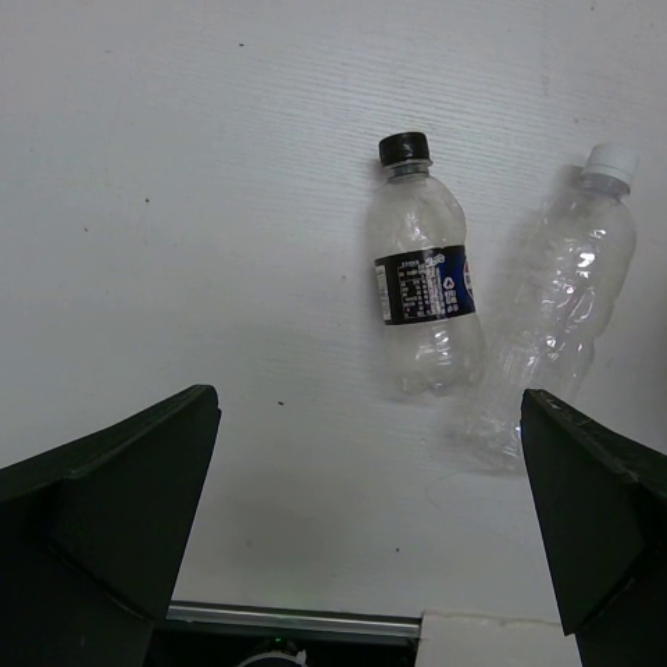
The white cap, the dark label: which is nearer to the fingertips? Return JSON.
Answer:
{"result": "dark label"}
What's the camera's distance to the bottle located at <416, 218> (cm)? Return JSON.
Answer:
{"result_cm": 31.4}
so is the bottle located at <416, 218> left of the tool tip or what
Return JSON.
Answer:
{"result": false}
